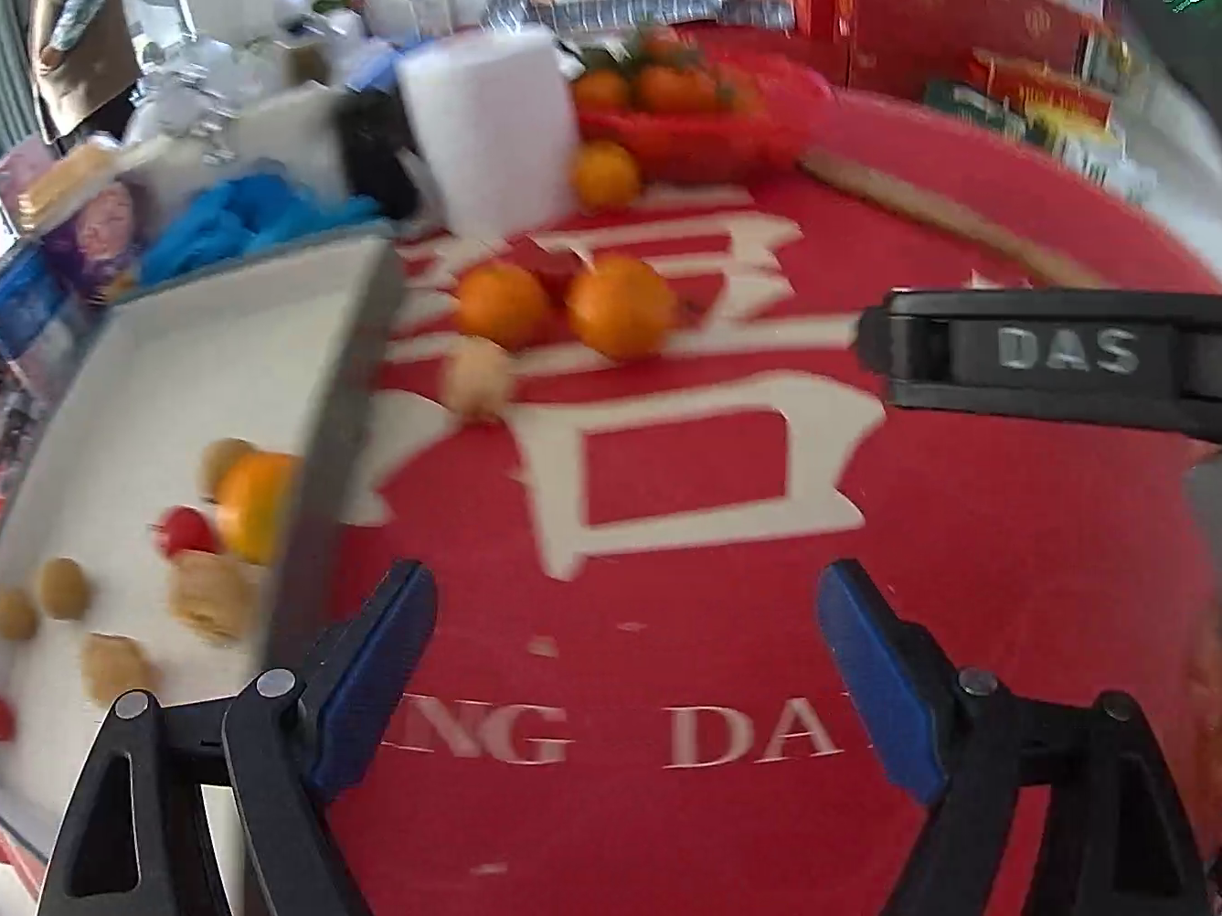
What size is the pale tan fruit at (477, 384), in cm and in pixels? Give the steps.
True size: about 2.8 cm
Opposite edges: (475, 421), (481, 339)
Apparent size = sqrt((481 - 475)^2 + (421 - 339)^2) = 82 px
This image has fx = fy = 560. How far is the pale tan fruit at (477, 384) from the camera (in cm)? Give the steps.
Distance from the camera = focal length * true size / apparent size = 560 * 2.8 / 82 = 19.1 cm
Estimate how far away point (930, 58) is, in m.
1.08
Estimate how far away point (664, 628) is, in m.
0.14
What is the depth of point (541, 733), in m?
0.13
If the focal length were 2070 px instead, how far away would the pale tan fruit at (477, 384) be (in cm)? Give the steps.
Distance from the camera = focal length * true size / apparent size = 2070 * 2.8 / 82 = 70.7 cm
